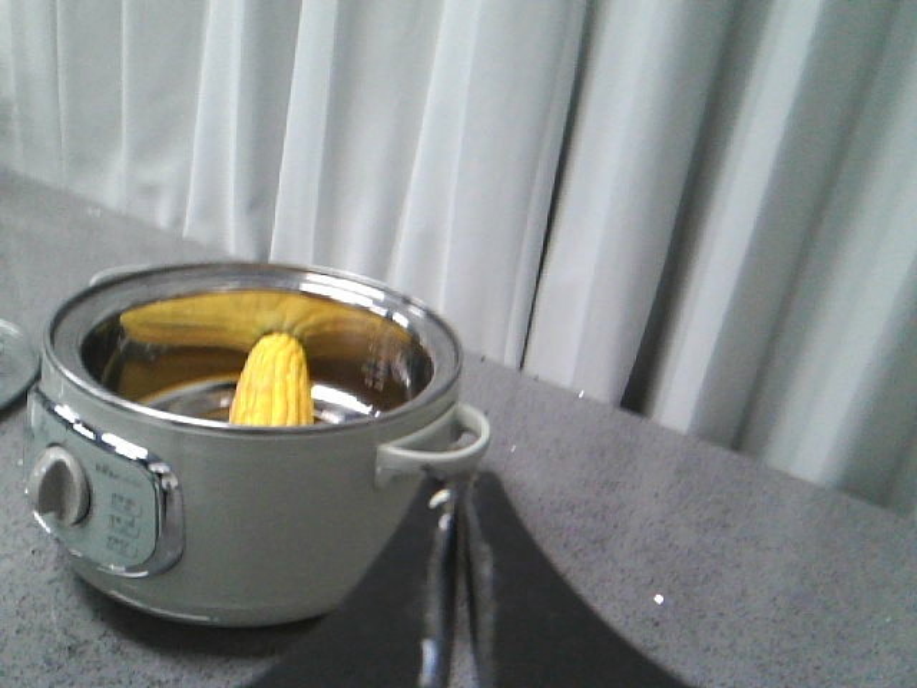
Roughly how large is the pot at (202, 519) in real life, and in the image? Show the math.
Real size ≈ 22.1 cm
Edge pixels: (31, 430), (476, 460)
Size in the image = √((476 - 31)² + (460 - 430)²) = 446 px
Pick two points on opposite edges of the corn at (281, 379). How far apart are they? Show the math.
Real size ≈ 4.3 cm
Edge pixels: (239, 379), (308, 379)
Size in the image = 308 - 239 = 69 px
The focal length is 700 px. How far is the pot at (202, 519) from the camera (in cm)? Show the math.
Distance from the camera = focal length × real size / size in the image = 700 × 22.1 / 446 = 34.7 cm
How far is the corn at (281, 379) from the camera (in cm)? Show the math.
Distance from the camera = focal length × real size / size in the image = 700 × 4.3 / 69 = 43.6 cm
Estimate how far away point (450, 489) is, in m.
0.102
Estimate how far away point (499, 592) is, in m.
0.074
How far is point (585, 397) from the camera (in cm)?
72.9
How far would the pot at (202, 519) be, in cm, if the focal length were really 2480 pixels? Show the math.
Distance from the camera = focal length × real size / size in the image = 2480 × 22.1 / 446 = 122.9 cm
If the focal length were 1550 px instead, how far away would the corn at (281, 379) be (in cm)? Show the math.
Distance from the camera = focal length × real size / size in the image = 1550 × 4.3 / 69 = 96.6 cm
